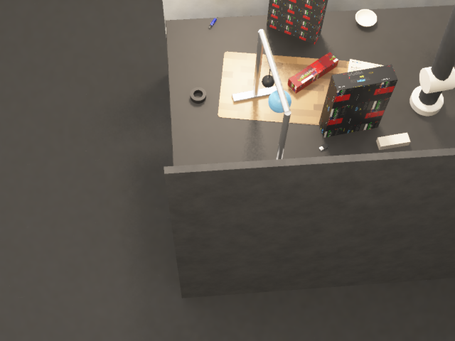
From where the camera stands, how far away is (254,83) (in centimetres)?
232.4

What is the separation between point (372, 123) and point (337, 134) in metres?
0.123

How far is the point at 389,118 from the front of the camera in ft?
7.768

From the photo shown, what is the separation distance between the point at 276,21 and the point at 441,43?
24.55 inches

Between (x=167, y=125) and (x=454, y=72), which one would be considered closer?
(x=454, y=72)

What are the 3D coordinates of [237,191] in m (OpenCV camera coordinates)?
(0.028, 0.056, 1.861)

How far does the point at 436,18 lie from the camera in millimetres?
2563

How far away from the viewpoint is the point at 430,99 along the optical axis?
2316 mm

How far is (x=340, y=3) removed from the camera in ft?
9.213

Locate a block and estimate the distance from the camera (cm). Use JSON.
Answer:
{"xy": [393, 141], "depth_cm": 230.0}

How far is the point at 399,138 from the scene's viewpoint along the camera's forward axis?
7.563 feet

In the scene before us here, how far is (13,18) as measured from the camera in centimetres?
330.7

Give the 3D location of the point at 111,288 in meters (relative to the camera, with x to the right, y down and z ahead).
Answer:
(-0.453, 0.461, 2.724)

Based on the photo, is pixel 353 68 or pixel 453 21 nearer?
pixel 453 21

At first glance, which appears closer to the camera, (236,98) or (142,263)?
(236,98)

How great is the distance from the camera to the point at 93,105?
121.95 inches

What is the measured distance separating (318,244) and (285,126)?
1.570 feet

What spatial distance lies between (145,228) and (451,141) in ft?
4.089
